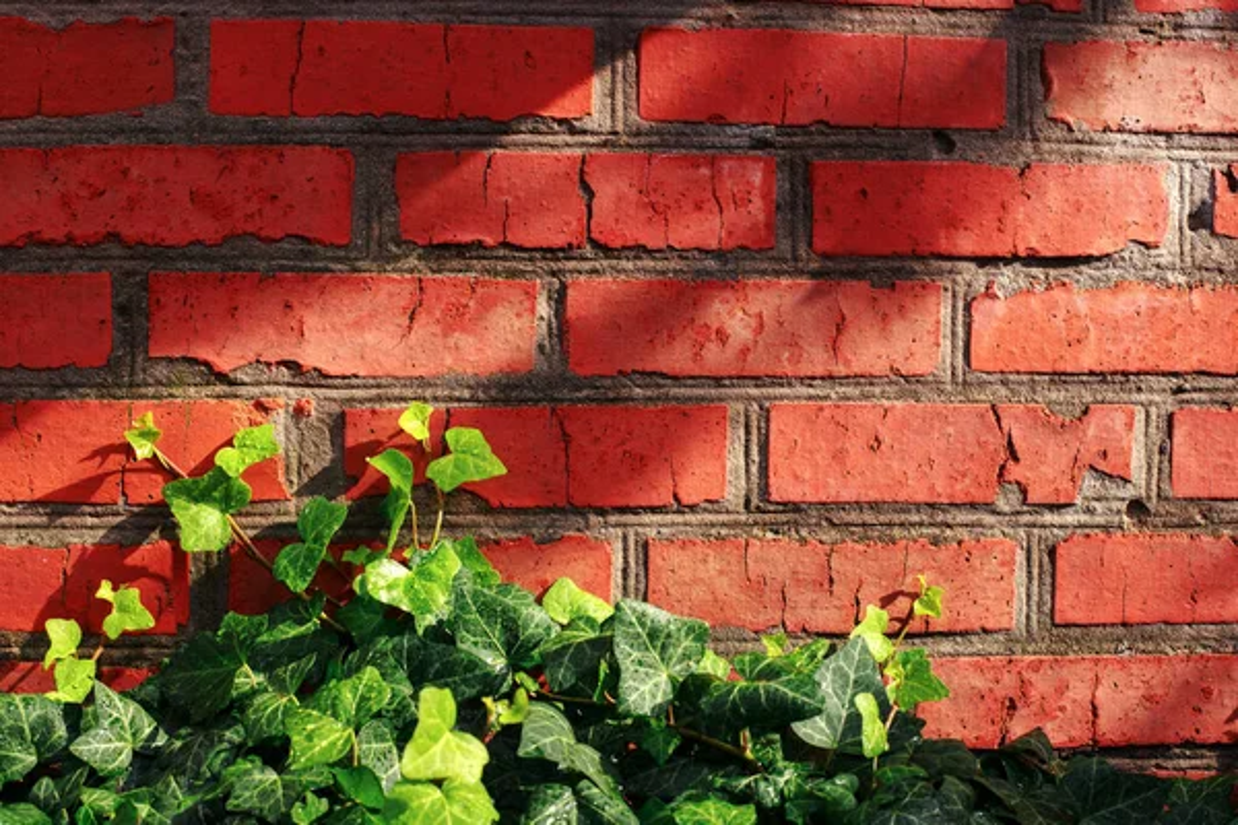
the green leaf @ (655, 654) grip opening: 6.3 centimeters.
